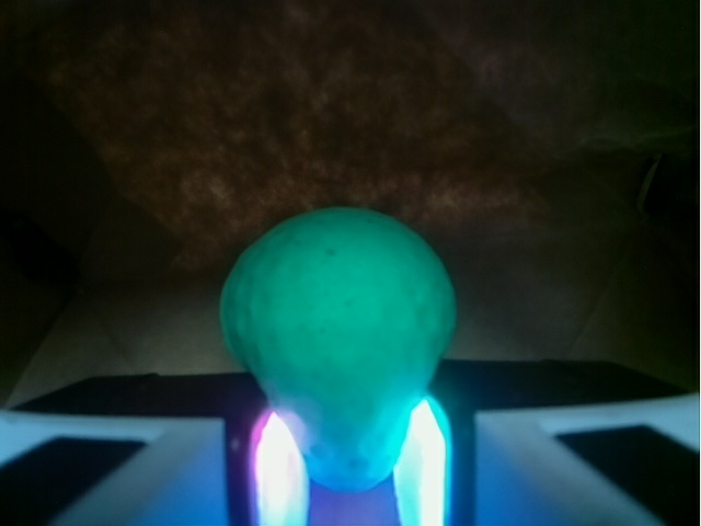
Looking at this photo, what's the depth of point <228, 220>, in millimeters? 90 millimeters
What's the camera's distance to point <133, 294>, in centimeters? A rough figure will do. 9 centimeters
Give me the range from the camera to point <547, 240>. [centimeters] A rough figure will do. 8 centimeters
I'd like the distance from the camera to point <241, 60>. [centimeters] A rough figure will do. 7 centimeters
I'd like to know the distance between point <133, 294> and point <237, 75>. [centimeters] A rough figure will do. 6 centimeters
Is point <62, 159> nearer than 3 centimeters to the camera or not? nope
